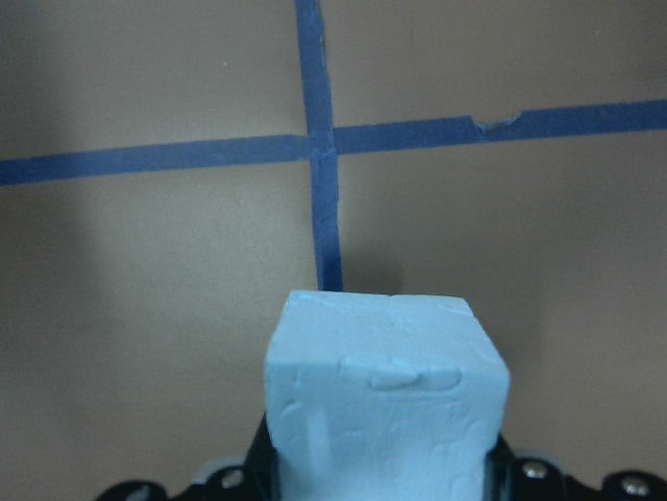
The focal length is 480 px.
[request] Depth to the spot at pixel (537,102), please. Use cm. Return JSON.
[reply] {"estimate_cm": 17}
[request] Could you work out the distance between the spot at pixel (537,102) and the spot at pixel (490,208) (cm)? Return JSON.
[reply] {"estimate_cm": 4}
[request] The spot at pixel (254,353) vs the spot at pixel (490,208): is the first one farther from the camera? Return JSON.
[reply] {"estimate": true}
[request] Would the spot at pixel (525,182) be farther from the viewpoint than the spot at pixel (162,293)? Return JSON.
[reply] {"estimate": false}
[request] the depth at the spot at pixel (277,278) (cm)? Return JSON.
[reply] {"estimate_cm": 20}
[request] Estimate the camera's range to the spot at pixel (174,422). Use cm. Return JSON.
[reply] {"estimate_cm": 22}
